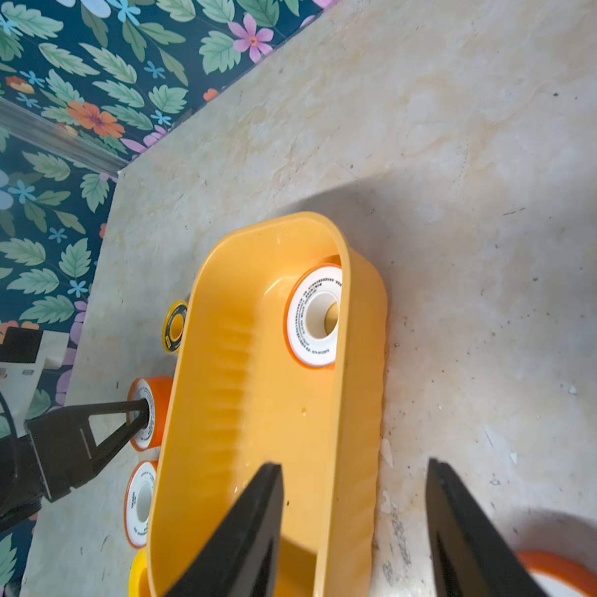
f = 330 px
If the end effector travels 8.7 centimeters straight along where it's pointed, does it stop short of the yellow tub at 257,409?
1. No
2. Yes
2. Yes
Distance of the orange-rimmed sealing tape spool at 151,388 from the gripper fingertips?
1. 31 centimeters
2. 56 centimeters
1. 31 centimeters
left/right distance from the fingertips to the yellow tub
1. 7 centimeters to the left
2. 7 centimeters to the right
1. 7 centimeters to the left
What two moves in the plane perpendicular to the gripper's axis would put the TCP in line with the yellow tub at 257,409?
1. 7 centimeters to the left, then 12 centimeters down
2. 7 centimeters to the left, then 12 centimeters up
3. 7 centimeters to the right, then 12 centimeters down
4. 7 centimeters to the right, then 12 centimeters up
1. 7 centimeters to the left, then 12 centimeters down
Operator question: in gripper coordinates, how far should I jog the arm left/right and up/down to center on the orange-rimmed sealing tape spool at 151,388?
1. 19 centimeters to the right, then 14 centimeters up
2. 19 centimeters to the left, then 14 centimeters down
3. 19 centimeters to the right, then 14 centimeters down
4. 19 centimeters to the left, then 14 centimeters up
2. 19 centimeters to the left, then 14 centimeters down
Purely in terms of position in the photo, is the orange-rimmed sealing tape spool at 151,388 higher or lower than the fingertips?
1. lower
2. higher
2. higher
